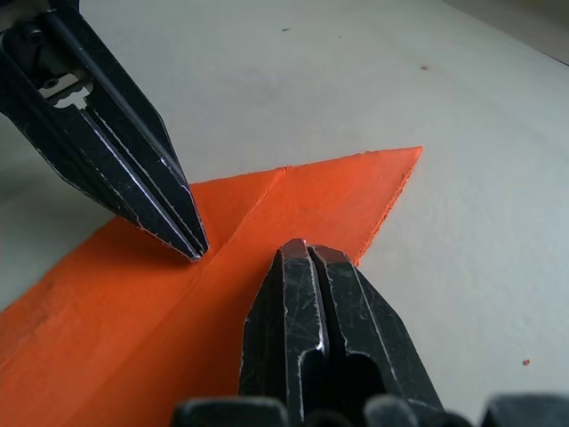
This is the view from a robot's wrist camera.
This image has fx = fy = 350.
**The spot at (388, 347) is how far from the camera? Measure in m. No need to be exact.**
I'd say 0.06 m.

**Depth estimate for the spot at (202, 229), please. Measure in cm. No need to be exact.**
About 11 cm.

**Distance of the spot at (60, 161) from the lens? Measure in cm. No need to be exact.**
Estimated at 10 cm.

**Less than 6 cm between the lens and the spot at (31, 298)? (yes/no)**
No

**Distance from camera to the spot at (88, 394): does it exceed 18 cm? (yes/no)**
No

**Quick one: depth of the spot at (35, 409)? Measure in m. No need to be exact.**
The camera is 0.09 m from the spot at (35, 409).

